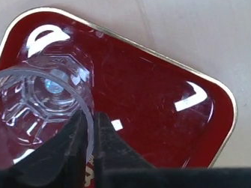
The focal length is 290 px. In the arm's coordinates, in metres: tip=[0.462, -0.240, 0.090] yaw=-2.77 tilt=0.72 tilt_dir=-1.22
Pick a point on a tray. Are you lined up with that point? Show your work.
Tray: pixel (160, 103)
Spot straight below the gripper: (93, 93)
Gap right in the picture ≈ 0.049 m
Gap up in the picture ≈ -0.009 m
Picture right, in the arm's axes = (cos(yaw), sin(yaw)) = (cos(-2.77), sin(-2.77)) = (-0.932, -0.363)
Picture up, in the arm's axes = (-sin(yaw), cos(yaw)) = (0.363, -0.932)
Move = gap right · picture right + gap up · picture up = 0.049 · (-0.932, -0.363) + (-0.009) · (0.363, -0.932) = (-0.049, -0.009) m
Goal = tip + move = (0.462, -0.240) + (-0.049, -0.009) = (0.413, -0.249) m
Length of the move = √((-0.049)² + (-0.009)²) = 0.050 m
Lined up (within 0.02 m)? 0.050 ≥ 0.02, so no
